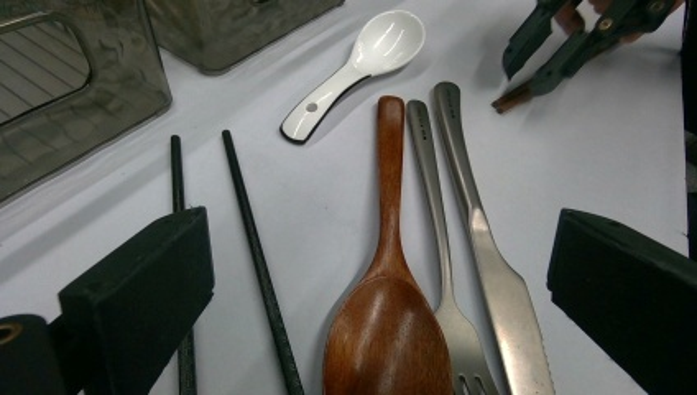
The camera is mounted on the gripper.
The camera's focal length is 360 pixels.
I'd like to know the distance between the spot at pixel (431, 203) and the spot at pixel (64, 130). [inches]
6.5
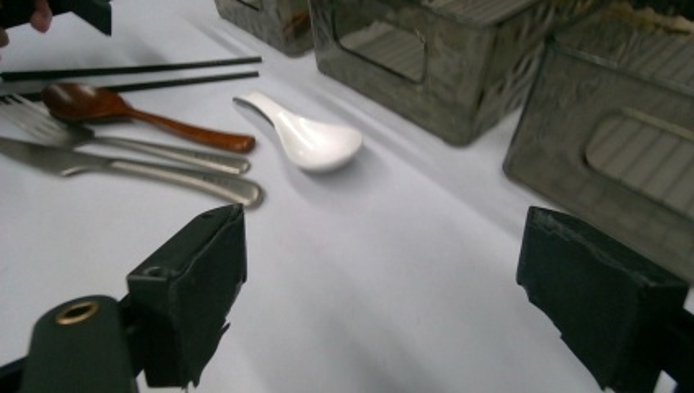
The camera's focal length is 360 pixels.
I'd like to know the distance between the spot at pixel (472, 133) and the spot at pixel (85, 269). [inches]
8.9
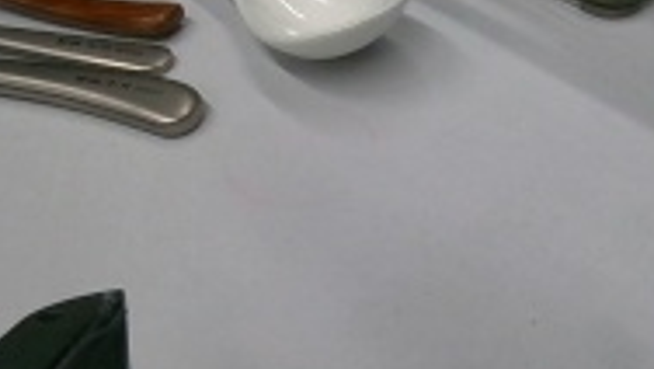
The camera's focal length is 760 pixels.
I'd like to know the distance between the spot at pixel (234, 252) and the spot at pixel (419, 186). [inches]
1.9
